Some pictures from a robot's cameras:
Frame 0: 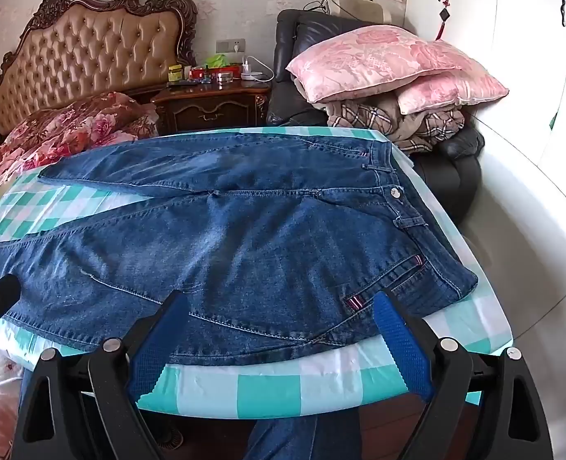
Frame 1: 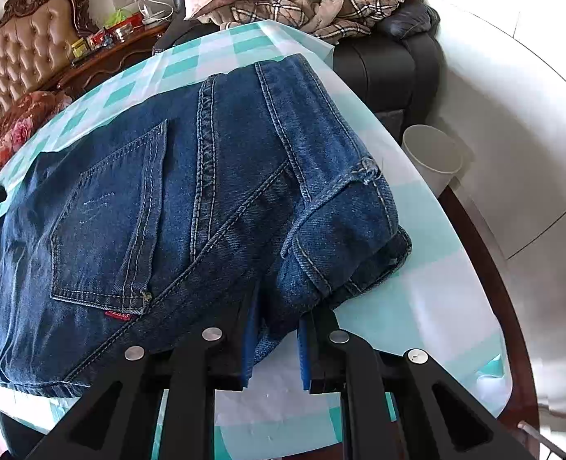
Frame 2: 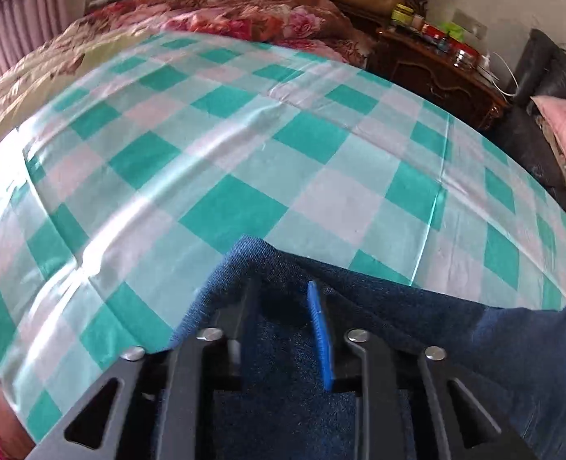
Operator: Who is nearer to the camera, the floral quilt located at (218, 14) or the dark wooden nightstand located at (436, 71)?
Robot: the floral quilt
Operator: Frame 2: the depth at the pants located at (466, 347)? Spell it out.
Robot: one hundred twenty millimetres
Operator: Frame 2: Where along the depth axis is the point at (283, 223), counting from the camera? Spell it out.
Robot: one hundred seventy-three millimetres
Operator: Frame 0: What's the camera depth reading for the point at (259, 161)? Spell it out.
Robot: four hundred thirty-nine millimetres
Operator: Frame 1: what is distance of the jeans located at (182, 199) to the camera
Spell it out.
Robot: one hundred thirty-five millimetres
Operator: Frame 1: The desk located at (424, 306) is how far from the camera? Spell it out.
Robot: one hundred fourteen millimetres
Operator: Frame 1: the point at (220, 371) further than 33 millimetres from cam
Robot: yes
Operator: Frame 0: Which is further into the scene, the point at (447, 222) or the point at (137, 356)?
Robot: the point at (447, 222)
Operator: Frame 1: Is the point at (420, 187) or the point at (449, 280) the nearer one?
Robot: the point at (449, 280)
